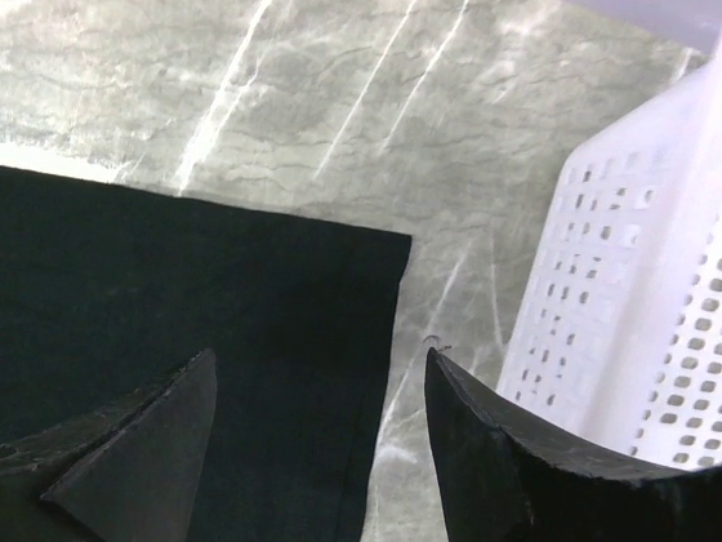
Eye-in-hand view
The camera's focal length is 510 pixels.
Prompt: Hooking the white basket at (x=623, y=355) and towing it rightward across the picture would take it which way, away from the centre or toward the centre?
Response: Away from the centre

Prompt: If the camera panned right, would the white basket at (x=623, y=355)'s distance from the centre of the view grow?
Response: No

